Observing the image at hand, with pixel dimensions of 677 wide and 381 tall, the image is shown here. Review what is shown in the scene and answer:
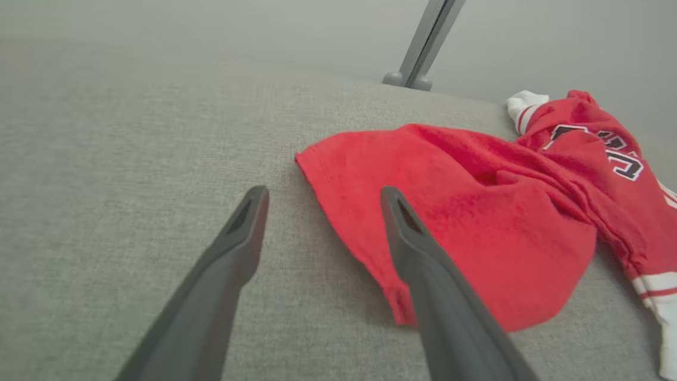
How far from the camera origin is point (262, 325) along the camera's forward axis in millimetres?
138

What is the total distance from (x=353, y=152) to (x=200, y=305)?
14.3cm

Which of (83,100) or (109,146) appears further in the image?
(83,100)

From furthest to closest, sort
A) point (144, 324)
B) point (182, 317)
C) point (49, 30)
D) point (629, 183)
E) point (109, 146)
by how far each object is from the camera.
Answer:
1. point (49, 30)
2. point (629, 183)
3. point (109, 146)
4. point (144, 324)
5. point (182, 317)

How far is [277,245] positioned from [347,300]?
48 millimetres

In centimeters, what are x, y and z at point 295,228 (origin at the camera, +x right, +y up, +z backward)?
(-2.6, -2.2, -17.2)

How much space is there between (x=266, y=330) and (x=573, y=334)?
0.564 ft

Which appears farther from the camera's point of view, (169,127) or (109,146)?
(169,127)

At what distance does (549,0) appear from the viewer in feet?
1.643

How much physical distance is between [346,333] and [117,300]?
10.7 cm

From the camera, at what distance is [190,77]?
25.6 centimetres

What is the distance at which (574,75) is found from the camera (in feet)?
2.049

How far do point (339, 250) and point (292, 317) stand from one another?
0.043 metres

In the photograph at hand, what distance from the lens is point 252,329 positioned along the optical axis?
0.446 feet

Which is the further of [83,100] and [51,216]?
[83,100]

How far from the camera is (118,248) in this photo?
0.473 ft

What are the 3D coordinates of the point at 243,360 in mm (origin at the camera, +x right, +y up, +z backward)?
(-41, -74, -128)

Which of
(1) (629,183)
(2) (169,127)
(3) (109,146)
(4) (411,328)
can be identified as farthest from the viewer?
(1) (629,183)

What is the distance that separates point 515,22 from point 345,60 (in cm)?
32.8

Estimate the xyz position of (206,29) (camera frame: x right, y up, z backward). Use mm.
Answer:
(-242, 296, -511)

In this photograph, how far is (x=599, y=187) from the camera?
0.197m

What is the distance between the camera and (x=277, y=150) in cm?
20.9

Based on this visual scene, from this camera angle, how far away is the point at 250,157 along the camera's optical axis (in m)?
0.200
